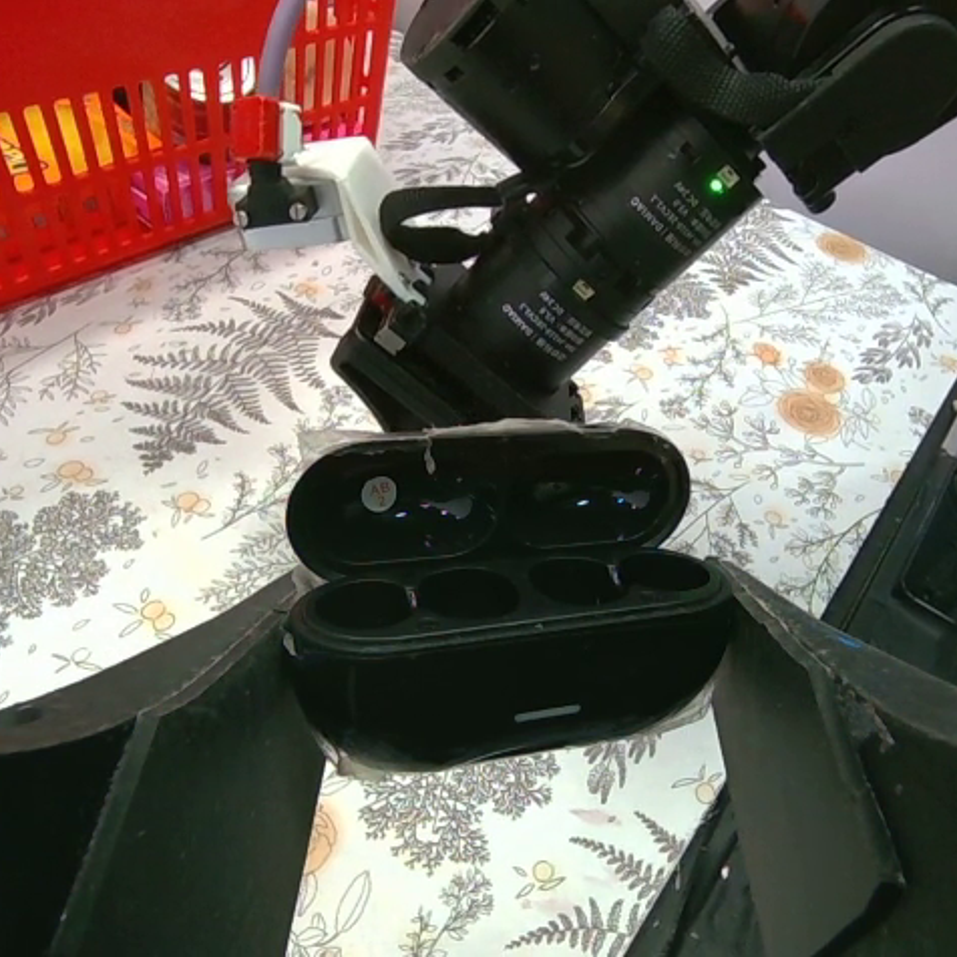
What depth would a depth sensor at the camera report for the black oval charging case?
It's 0.113 m away.
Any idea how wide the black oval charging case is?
0.061 m or so.
